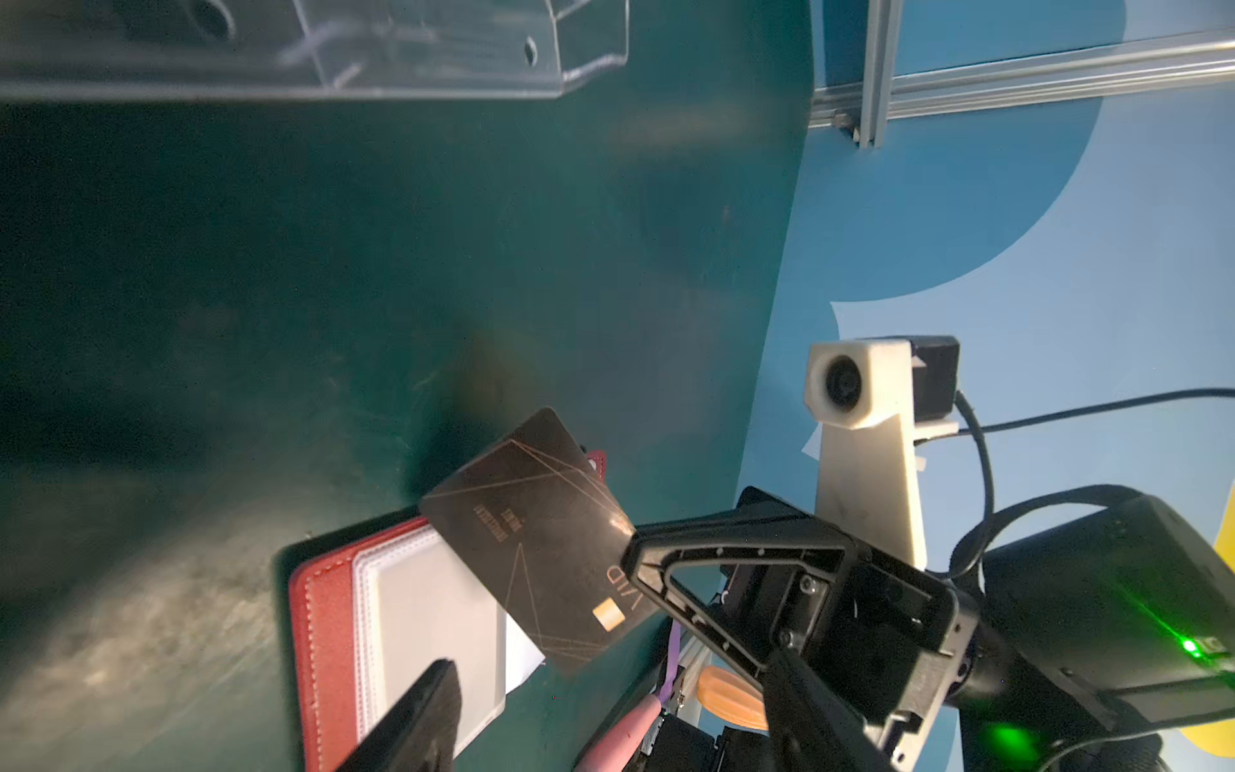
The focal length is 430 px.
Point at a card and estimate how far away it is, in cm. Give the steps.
Location: (529, 516)
Edge pixels: (482, 454), (619, 638)
Span in pixels = √((619 - 482)² + (638 - 454)²) = 229 px
Actual span ≈ 7.7 cm
Depth = focal length · actual span / span in pixels = 430 · 7.7 / 229 = 14.5 cm
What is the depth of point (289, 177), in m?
0.098
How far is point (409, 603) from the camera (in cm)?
14.6
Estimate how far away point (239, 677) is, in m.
0.109
